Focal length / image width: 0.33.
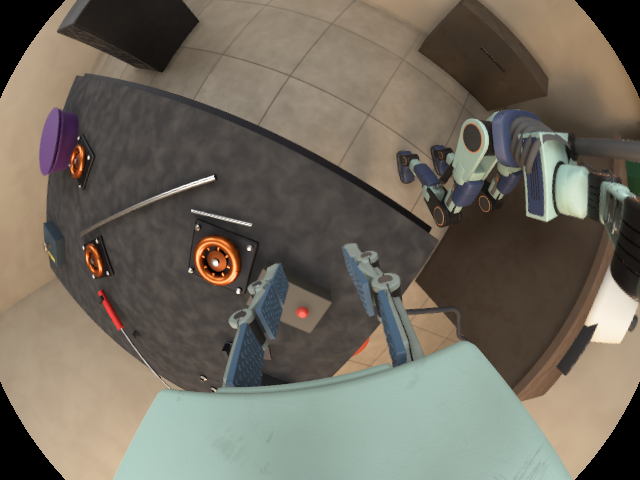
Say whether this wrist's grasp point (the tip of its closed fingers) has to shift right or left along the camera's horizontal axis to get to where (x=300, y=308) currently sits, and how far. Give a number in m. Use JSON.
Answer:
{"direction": "left", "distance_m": 0.036}

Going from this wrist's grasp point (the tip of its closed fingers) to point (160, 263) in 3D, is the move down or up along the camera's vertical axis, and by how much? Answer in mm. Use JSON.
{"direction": "down", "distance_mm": 33}

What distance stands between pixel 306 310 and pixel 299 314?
1.7 cm

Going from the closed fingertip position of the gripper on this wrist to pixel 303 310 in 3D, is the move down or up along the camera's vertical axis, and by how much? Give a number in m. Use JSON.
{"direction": "down", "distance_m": 0.116}

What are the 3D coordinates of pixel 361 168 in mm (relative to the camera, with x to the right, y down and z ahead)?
(226, -389, 1087)

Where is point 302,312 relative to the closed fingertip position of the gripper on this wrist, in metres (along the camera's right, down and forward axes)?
(-0.032, 0.120, 0.249)

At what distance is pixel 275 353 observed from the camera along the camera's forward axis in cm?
52.9

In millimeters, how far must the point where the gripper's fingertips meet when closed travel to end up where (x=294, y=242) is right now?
280

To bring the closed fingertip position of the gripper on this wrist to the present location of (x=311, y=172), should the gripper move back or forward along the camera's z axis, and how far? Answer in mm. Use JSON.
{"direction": "forward", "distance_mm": 236}

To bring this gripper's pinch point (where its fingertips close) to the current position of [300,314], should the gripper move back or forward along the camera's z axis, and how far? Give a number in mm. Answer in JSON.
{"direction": "forward", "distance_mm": 250}

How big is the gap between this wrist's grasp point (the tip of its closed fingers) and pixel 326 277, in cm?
30.4

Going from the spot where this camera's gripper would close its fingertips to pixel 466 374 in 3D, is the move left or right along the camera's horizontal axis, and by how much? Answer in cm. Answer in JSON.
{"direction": "right", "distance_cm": 3.4}

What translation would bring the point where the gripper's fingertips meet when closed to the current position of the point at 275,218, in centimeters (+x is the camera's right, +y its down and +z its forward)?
(-8.8, -7.4, 25.9)

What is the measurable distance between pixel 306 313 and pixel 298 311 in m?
0.02

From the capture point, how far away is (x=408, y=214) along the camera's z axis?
0.47m

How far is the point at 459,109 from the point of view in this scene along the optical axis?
0.97 meters

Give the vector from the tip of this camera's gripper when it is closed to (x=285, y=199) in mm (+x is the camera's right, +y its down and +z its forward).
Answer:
(-66, -111, 249)

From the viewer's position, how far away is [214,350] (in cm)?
52.9

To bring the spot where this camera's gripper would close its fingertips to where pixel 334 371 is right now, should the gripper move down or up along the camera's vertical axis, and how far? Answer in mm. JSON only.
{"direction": "down", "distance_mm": 371}

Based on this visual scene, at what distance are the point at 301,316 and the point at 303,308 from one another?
0.02m
